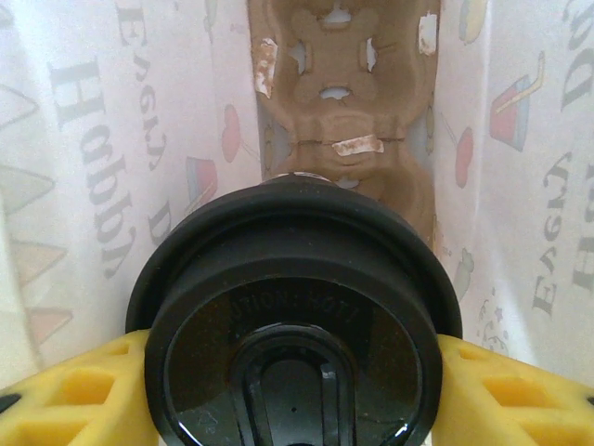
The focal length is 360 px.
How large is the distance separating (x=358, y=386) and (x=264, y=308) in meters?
0.027

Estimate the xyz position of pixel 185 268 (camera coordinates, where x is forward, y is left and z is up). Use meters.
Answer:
(0.080, 0.026, -0.011)

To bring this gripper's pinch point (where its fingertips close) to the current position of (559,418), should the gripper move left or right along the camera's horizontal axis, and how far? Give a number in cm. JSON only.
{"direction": "right", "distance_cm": 4.1}

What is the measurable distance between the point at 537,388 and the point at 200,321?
6.7cm

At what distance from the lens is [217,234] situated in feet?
0.265

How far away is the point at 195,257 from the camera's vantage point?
3.18 inches

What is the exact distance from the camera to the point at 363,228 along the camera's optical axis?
0.268ft

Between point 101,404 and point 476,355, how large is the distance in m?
0.076

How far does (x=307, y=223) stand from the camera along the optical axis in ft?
0.260

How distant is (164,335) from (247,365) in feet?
0.057

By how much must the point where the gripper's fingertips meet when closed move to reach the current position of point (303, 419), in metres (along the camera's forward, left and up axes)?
(-0.015, 0.000, -0.008)

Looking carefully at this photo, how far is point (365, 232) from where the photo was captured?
82 mm

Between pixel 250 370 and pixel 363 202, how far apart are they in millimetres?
43

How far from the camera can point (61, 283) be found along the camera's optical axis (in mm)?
76

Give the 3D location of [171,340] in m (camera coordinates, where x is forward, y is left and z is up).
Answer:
(0.072, 0.026, -0.024)

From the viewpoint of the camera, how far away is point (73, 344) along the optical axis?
7.9cm

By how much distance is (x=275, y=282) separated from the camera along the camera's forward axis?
70 millimetres

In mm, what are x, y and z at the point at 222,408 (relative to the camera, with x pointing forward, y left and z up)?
(78, 17, -41)

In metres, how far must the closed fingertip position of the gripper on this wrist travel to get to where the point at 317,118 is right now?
0.125

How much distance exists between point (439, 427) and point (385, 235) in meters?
0.049

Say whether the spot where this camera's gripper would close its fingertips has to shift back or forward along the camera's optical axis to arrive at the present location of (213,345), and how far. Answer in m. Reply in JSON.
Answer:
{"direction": "back", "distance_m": 0.020}

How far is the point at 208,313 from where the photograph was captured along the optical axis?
0.072 m
